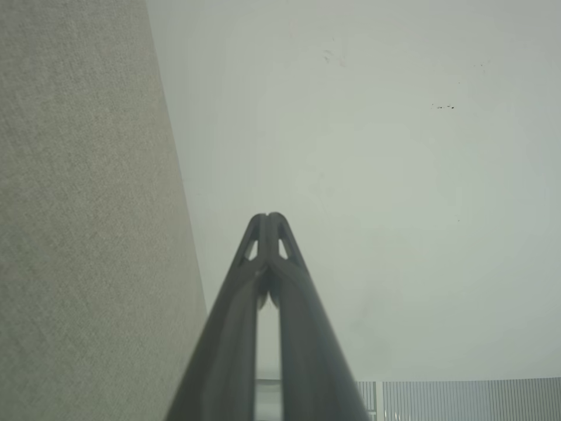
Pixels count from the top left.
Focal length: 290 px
What distance separates the spot at pixel (x=156, y=329) from the camera? Report lengths in inches. Just the number.
11.8
How distant is the spot at pixel (x=6, y=92) from the spot at pixel (x=367, y=125)? Report lengths in inches. Just the number.
22.9
Verify: the spot at pixel (x=78, y=54) has smaller depth from the camera than the spot at pixel (x=225, y=21). Write 1 for yes and 0 for no.
1
ok so the spot at pixel (x=359, y=355) and the spot at pixel (x=194, y=42), which one is further away from the camera in this shot
spot at pixel (x=359, y=355)
Depth of the spot at pixel (x=367, y=125) from the viewer? Report lengths in inches. Just the number.
23.7
Let me know the depth of the spot at pixel (x=6, y=92). Report lengths in inches. Just the number.
5.1
Could you tell me how far apart the spot at pixel (x=225, y=21) and the spot at pixel (x=194, y=42) really are? Report lengths in inches. Just the number.
2.7
Between the spot at pixel (x=359, y=355) and the spot at pixel (x=156, y=329), what's the distance? Report lengths in inches. Just the number.
37.7
